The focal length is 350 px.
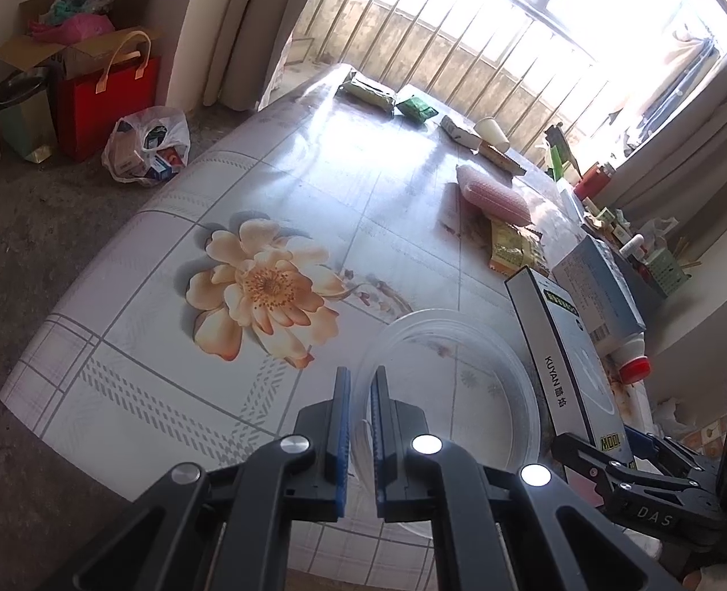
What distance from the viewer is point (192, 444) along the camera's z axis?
0.134m

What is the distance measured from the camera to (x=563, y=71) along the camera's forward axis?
155.5 cm

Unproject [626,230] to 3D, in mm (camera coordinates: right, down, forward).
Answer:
(984, -239, 1025)

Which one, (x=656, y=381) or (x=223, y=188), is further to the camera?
(x=656, y=381)

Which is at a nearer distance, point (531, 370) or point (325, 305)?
point (325, 305)

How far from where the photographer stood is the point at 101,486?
100 millimetres

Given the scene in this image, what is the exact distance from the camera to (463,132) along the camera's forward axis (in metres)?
0.526

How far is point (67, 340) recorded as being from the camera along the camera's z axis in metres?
0.127

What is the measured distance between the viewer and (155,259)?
0.177 m

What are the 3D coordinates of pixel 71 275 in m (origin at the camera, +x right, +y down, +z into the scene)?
(-0.636, -0.042, 0.566)

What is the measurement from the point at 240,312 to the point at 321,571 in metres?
0.141

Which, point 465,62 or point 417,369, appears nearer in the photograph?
point 417,369

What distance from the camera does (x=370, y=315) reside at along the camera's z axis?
0.230 m

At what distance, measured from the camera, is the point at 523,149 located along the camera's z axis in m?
2.031

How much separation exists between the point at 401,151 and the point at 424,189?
7.9 centimetres

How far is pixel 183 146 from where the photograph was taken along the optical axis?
881mm

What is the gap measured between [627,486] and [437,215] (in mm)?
300

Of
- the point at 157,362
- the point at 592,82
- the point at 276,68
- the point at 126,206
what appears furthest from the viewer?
the point at 592,82

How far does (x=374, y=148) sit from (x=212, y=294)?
28.2cm

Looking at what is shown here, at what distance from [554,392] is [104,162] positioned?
1.098 metres

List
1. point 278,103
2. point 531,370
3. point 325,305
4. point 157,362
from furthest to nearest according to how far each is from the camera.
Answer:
1. point 278,103
2. point 531,370
3. point 325,305
4. point 157,362

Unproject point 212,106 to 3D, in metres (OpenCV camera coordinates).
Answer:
(-0.596, -0.747, 1.150)

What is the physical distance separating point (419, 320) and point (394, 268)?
0.439 feet
